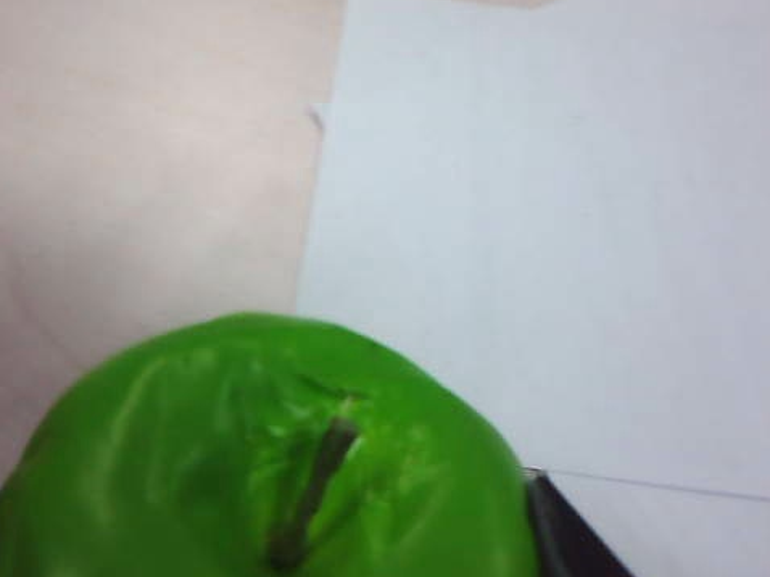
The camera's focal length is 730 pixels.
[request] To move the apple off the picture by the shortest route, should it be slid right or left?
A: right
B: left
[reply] B
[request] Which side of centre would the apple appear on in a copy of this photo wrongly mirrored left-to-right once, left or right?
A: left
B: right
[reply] B
